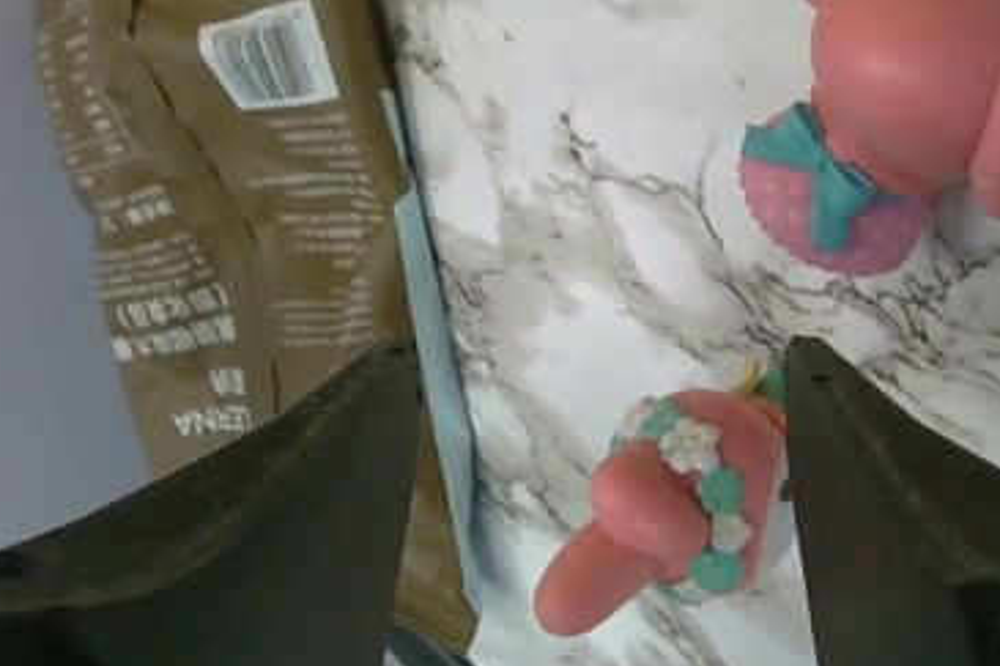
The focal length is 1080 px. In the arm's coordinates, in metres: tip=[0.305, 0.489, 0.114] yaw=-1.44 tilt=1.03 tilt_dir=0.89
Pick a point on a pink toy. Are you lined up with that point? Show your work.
Pink toy: pixel (949, 50)
Spot straight below the gripper: (977, 256)
Offset right in the image ≈ 0.016 m (measured parallel to the ground, though from here the point appears left of the landing spot)
Offset up in the image ≈ 0.041 m
Image right, in the arm's axes = (cos(yaw), sin(yaw)) = (cos(-1.44), sin(-1.44)) = (0.130, -0.991)
Image up, in the arm's axes = (-sin(yaw), cos(yaw)) = (0.991, 0.130)
Move = offset right × image right + offset up × image up = 0.016 × (0.130, -0.991) + 0.041 × (0.991, 0.130) = (0.043, -0.011) m
Goal = tip + move = (0.305, 0.489) + (0.043, -0.011) = (0.348, 0.478) m
Length of the move = √(0.043² + (-0.011)²) = 0.044 m
Lined up (within 0.02 m)? 0.044 ≥ 0.02, so no
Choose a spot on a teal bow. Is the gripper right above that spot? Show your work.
Teal bow: pixel (845, 190)
Spot straight below the gripper: (977, 256)
Offset right in the image ≈ -0.007 m
Offset up in the image ≈ 0.016 m
Image right, in the arm's axes = (cos(yaw), sin(yaw)) = (cos(-1.44), sin(-1.44)) = (0.130, -0.991)
Image up, in the arm's axes = (-sin(yaw), cos(yaw)) = (0.991, 0.130)
Move = offset right × image right + offset up × image up = -0.007 × (0.130, -0.991) + 0.016 × (0.991, 0.130) = (0.015, 0.009) m
Goal = tip + move = (0.305, 0.489) + (0.015, 0.009) = (0.320, 0.498) m
Length of the move = √(0.015² + 0.009²) = 0.017 m
Lined up (within 0.02 m)? 0.017 < 0.02, so yes
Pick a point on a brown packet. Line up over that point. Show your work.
Brown packet: pixel (212, 64)
Spot straight below the gripper: (977, 256)
Offset right in the image ≈ -0.256 m
Offset up in the image ≈ 0.032 m
Image right, in the arm's axes = (cos(yaw), sin(yaw)) = (cos(-1.44), sin(-1.44)) = (0.130, -0.991)
Image up, in the arm's axes = (-sin(yaw), cos(yaw)) = (0.991, 0.130)
Move = offset right × image right + offset up × image up = -0.256 × (0.130, -0.991) + 0.032 × (0.991, 0.130) = (-0.002, 0.258) m
Goal = tip + move = (0.305, 0.489) + (-0.002, 0.258) = (0.303, 0.747) m
Length of the move = √((-0.002)² + 0.258²) = 0.258 m
Lined up to begin with (within 0.02 m)? 0.258 ≥ 0.02, so no
